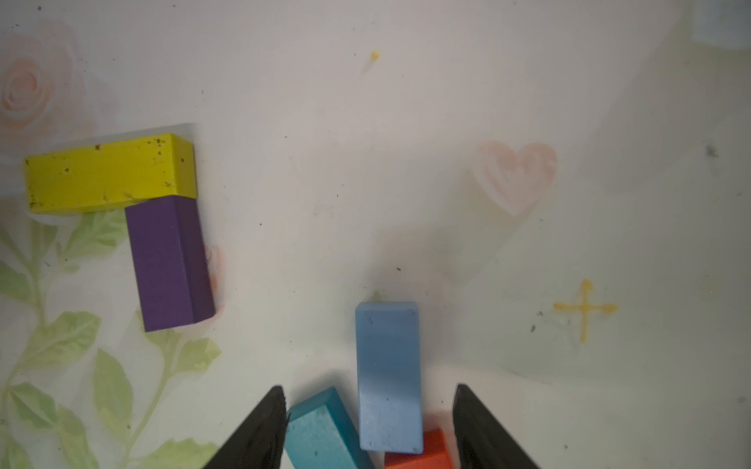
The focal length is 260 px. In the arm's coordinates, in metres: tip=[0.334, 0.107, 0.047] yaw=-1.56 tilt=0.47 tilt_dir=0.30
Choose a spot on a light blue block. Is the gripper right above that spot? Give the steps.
Light blue block: pixel (387, 323)
Spot straight below the gripper: (378, 361)
Offset right in the image ≈ 0.004 m
Offset up in the image ≈ 0.017 m
Image right, in the arm's axes = (cos(yaw), sin(yaw)) = (cos(-1.56), sin(-1.56)) = (0.011, -1.000)
Image up, in the arm's axes = (-sin(yaw), cos(yaw)) = (1.000, 0.011)
Move = offset right * image right + offset up * image up = 0.004 * (0.011, -1.000) + 0.017 * (1.000, 0.011) = (0.017, -0.004) m
Goal = tip + move = (0.334, 0.107) + (0.017, -0.004) = (0.351, 0.103) m
Length of the move = sqrt(0.017^2 + (-0.004)^2) = 0.017 m
Lined up (within 0.02 m)? 0.017 < 0.02, so yes
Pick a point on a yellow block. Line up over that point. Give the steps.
Yellow block: pixel (103, 176)
Spot straight below the gripper: (378, 361)
Offset right in the image ≈ -0.142 m
Offset up in the image ≈ 0.081 m
Image right, in the arm's axes = (cos(yaw), sin(yaw)) = (cos(-1.56), sin(-1.56)) = (0.011, -1.000)
Image up, in the arm's axes = (-sin(yaw), cos(yaw)) = (1.000, 0.011)
Move = offset right * image right + offset up * image up = -0.142 * (0.011, -1.000) + 0.081 * (1.000, 0.011) = (0.079, 0.143) m
Goal = tip + move = (0.334, 0.107) + (0.079, 0.143) = (0.413, 0.250) m
Length of the move = sqrt(0.079^2 + 0.143^2) = 0.163 m
Lined up to begin with (within 0.02 m)? 0.163 >= 0.02, so no
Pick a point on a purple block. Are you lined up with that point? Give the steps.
Purple block: pixel (173, 280)
Spot straight below the gripper: (378, 361)
Offset right in the image ≈ -0.102 m
Offset up in the image ≈ 0.032 m
Image right, in the arm's axes = (cos(yaw), sin(yaw)) = (cos(-1.56), sin(-1.56)) = (0.011, -1.000)
Image up, in the arm's axes = (-sin(yaw), cos(yaw)) = (1.000, 0.011)
Move = offset right * image right + offset up * image up = -0.102 * (0.011, -1.000) + 0.032 * (1.000, 0.011) = (0.031, 0.102) m
Goal = tip + move = (0.334, 0.107) + (0.031, 0.102) = (0.365, 0.209) m
Length of the move = sqrt(0.031^2 + 0.102^2) = 0.107 m
Lined up (within 0.02 m)? 0.107 >= 0.02, so no
